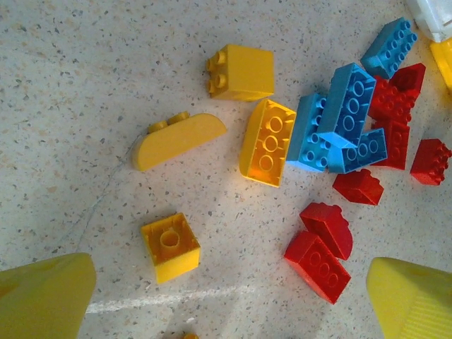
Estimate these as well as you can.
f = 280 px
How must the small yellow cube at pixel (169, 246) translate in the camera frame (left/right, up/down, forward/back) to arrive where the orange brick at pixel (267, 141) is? 0.071 meters to the right, 0.075 meters up, 0.029 meters forward
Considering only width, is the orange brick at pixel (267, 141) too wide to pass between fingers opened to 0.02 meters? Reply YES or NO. YES
